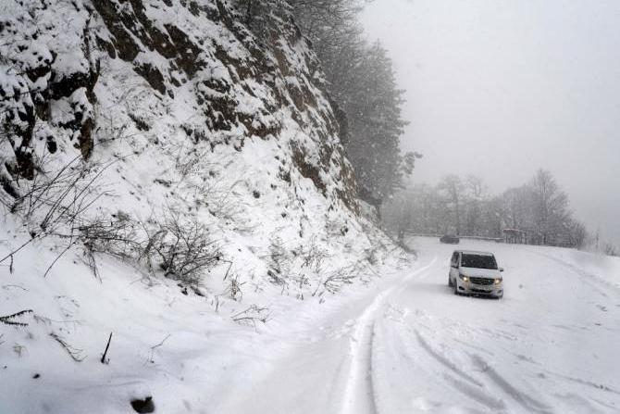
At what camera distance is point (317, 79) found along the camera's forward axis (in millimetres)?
21031

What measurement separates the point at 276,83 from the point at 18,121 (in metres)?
11.6

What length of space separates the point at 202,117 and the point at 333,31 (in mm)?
18335

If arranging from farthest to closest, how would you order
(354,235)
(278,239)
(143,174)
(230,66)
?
(354,235) → (230,66) → (278,239) → (143,174)

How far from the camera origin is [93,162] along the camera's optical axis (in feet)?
20.9

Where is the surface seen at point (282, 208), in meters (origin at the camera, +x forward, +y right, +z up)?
(11.84, -0.91, -0.06)

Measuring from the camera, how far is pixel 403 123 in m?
32.8

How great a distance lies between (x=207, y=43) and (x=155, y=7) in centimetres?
185

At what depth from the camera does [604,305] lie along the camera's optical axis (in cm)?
1120

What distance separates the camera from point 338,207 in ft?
55.4

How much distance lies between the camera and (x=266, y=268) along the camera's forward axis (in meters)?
8.51

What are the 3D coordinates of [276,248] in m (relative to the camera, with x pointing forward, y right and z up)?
(9.76, -0.93, -1.14)

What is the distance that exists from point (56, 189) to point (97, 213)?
0.68m

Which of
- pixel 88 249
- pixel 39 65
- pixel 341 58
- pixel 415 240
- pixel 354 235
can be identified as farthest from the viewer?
pixel 415 240

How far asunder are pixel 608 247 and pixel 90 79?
5549 centimetres

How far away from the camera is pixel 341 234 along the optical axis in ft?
50.1

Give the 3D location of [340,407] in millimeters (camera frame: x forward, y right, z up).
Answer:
(3508, 297, -1982)

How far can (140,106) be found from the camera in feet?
29.0

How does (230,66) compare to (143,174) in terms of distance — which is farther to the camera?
(230,66)

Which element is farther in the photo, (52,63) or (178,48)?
(178,48)

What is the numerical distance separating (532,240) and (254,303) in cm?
6318

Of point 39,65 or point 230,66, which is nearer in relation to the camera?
point 39,65

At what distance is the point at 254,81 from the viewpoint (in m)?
13.9
